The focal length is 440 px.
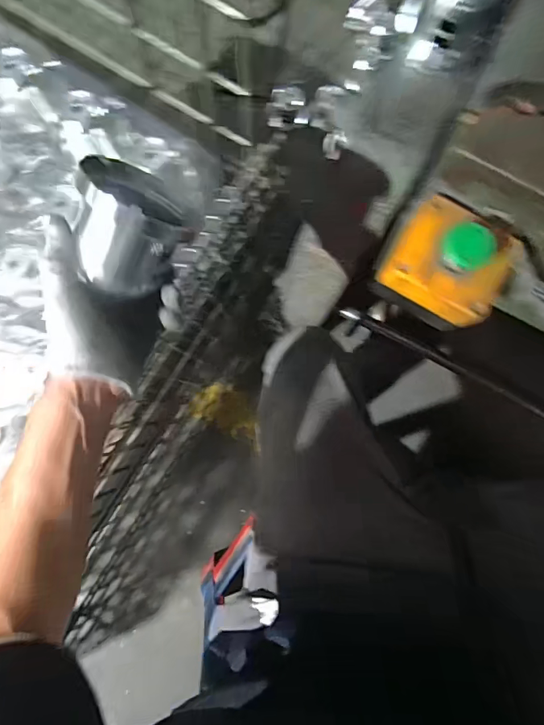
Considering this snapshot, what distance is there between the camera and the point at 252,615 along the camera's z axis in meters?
0.44

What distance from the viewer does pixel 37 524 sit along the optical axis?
0.32 m

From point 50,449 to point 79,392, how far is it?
1.84 inches

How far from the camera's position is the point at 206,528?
100.5 centimetres

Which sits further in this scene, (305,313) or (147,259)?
(305,313)

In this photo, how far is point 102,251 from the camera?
1.054 feet

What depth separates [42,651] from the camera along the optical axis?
275 millimetres

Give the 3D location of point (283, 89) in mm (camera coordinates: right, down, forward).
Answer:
(26, -631, 1018)

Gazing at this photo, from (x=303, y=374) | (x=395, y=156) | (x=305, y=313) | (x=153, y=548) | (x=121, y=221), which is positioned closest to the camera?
(x=121, y=221)

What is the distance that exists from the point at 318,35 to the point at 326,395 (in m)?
1.19

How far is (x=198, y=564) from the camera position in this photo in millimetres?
1020

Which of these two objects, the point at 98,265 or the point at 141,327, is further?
the point at 141,327

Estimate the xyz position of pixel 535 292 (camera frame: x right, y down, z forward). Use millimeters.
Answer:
(242, -65, 405)

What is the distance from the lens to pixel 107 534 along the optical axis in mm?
1002

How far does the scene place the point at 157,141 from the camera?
550 mm

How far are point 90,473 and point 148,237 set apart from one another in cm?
18.8

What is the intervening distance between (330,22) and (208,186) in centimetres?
94.2

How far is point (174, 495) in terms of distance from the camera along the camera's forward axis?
104.8 cm

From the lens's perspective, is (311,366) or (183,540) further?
(183,540)

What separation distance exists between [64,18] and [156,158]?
84.4cm

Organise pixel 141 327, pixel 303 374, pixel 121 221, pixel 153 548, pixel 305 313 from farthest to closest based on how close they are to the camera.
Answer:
pixel 153 548 > pixel 305 313 > pixel 303 374 > pixel 141 327 > pixel 121 221

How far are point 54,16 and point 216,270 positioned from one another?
2.950 ft

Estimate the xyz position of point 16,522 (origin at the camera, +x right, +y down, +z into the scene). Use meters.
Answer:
(-0.185, 0.115, 0.318)
